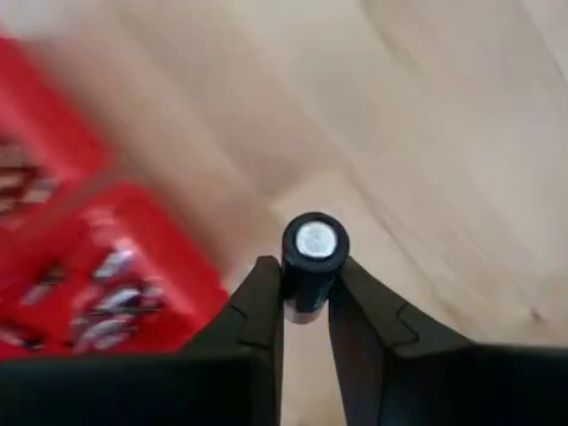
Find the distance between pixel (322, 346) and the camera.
9.9 inches
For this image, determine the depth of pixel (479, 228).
7.6 inches
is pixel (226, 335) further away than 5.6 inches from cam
no
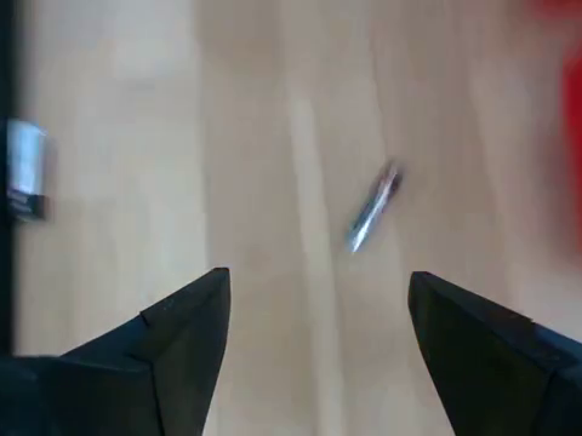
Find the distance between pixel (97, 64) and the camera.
8.7 inches
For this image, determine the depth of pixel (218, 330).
3.7 inches
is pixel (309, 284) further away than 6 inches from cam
yes
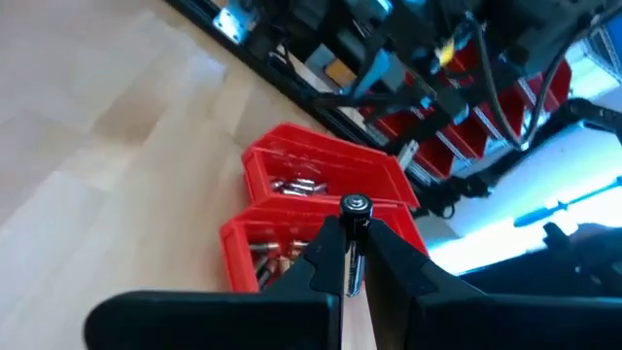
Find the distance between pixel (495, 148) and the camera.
110.1 inches
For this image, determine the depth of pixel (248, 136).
19.0 inches
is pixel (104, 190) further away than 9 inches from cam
yes
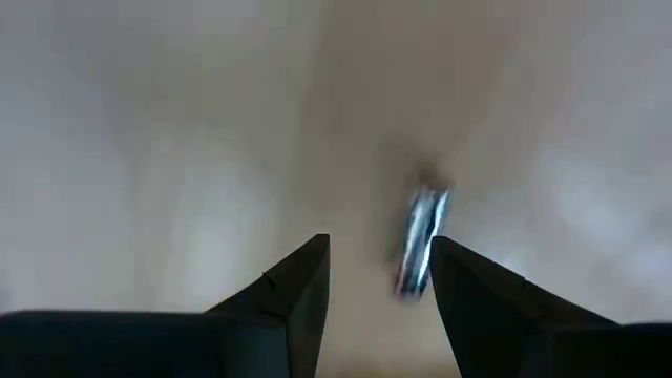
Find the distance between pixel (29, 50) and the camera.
3.2 inches
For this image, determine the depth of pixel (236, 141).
4.0 inches
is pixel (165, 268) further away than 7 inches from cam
no
